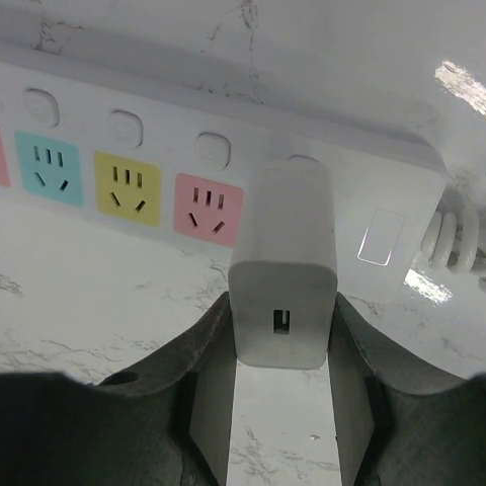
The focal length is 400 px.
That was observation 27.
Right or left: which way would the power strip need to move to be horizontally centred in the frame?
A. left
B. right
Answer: B
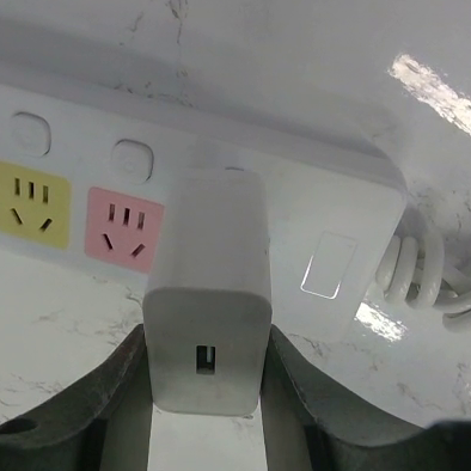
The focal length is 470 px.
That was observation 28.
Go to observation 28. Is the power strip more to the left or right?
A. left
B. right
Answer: B
